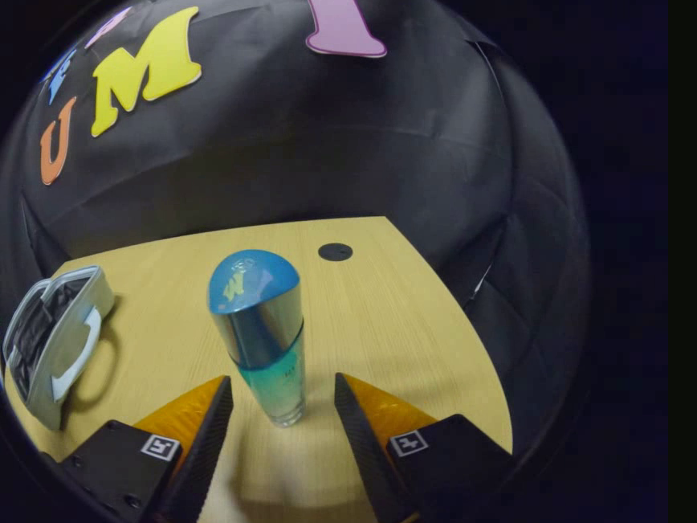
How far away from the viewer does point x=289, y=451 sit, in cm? 17
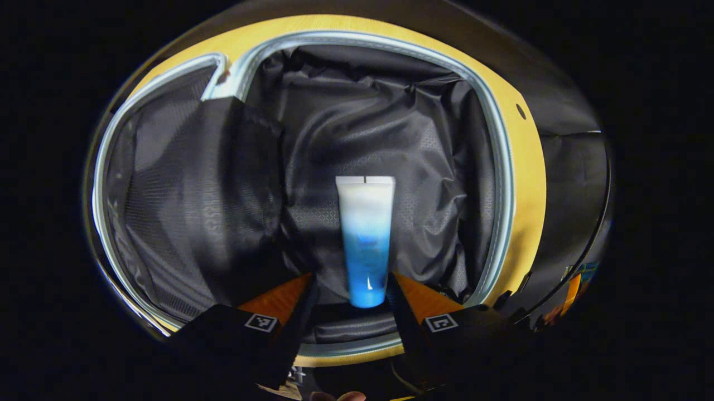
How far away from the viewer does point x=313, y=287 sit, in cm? 12
